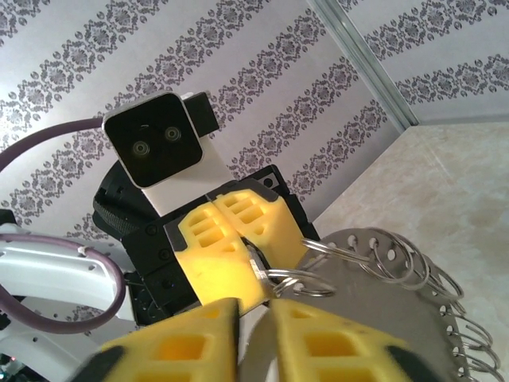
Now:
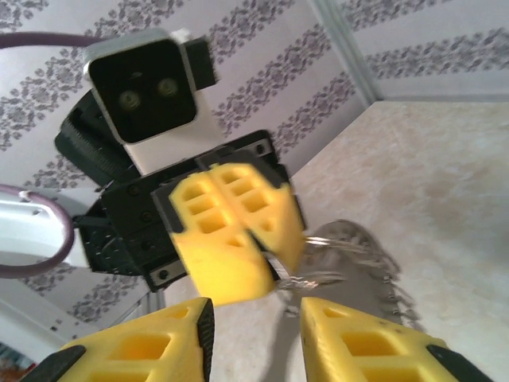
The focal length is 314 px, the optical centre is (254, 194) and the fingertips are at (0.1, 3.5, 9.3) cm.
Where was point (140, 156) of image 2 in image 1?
[155, 199]
